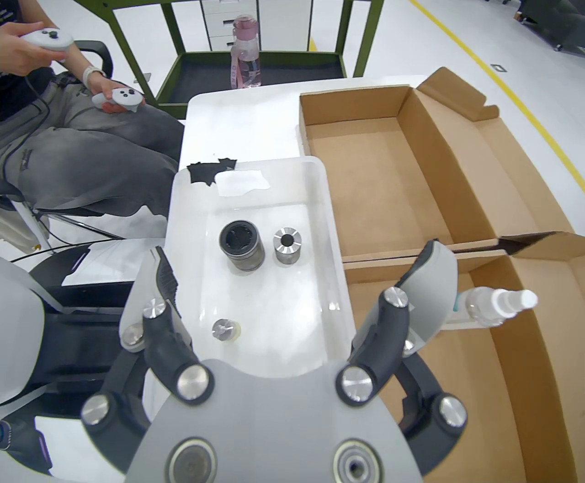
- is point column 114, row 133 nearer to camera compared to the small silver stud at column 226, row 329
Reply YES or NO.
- NO
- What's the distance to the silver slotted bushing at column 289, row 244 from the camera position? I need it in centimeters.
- Roughly 30.2 centimetres from the viewpoint.
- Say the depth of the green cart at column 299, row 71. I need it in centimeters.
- 83.7 centimetres or so.
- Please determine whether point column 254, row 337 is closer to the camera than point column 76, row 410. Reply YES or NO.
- YES
